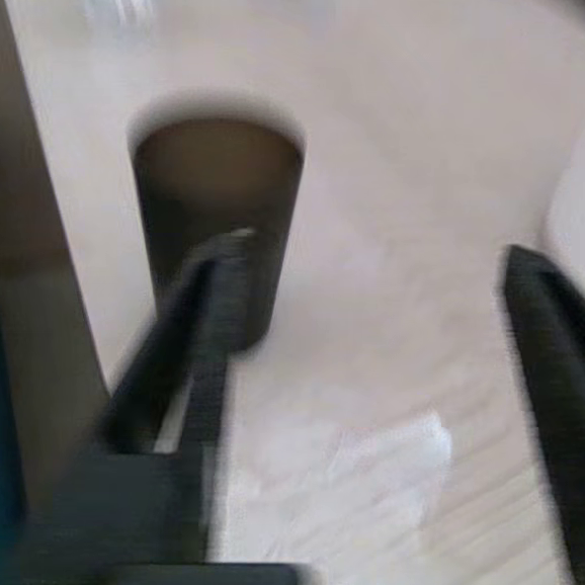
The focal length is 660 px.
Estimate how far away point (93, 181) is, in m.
0.46
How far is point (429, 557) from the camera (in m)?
0.29
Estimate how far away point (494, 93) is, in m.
0.65
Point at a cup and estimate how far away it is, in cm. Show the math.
Location: (215, 153)
Endpoints: (140, 205), (287, 235)
Apparent span = √((287 - 140)² + (235 - 205)²) = 150 px
True span ≈ 6.9 cm
Distance from the camera = focal length · true span / apparent span = 660 · 6.9 / 150 = 30.4 cm
